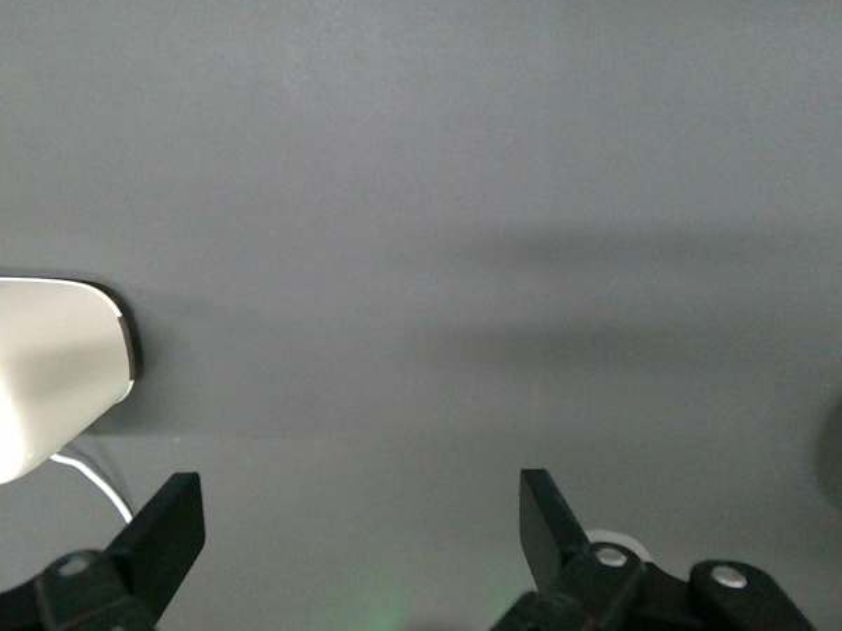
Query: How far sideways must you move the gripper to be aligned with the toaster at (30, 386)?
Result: Left 27.8 cm.
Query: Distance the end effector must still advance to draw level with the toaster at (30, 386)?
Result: 25.6 cm.
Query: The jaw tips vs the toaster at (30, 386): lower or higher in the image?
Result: Lower.
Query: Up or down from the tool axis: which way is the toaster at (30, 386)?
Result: Down.
